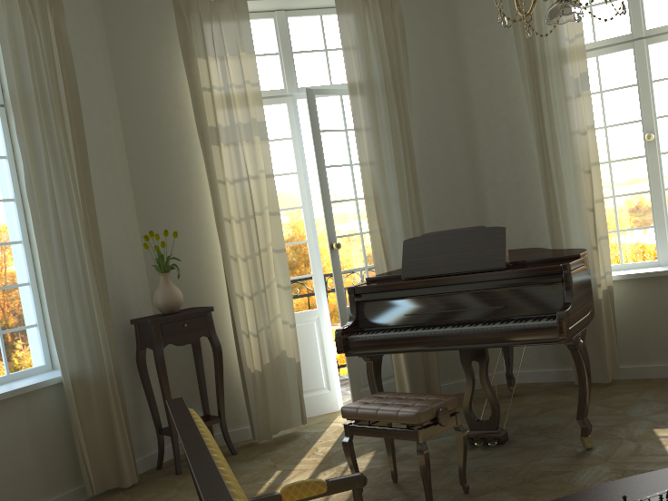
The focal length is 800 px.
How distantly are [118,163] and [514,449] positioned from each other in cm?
350

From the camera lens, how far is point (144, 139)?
6.22 metres

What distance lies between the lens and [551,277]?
4715 mm

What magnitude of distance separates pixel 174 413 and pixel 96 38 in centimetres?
442

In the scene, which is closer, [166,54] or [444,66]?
[166,54]

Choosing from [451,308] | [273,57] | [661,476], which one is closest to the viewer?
[661,476]

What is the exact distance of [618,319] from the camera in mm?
6385

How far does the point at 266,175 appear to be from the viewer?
627 centimetres

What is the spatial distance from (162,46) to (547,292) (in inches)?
137

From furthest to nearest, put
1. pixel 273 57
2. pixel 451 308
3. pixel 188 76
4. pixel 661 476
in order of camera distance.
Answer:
pixel 273 57, pixel 188 76, pixel 451 308, pixel 661 476

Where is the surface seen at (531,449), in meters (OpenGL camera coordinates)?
(1.24, -1.25, -4.95)

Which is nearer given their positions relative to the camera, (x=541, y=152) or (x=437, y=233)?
(x=437, y=233)

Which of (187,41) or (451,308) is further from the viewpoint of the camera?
(187,41)

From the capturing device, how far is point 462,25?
682 cm

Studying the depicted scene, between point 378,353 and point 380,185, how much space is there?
6.01 ft

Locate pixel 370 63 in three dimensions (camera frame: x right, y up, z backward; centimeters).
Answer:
(29, 148, -645)

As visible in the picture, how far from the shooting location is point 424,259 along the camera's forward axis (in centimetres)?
518

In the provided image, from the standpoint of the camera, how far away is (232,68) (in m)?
6.21

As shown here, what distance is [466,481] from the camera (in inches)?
179

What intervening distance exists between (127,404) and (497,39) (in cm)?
411

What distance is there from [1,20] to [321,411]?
3783mm

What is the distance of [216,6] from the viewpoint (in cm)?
618

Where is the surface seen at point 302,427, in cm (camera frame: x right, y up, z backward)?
(-25, -144, -648)
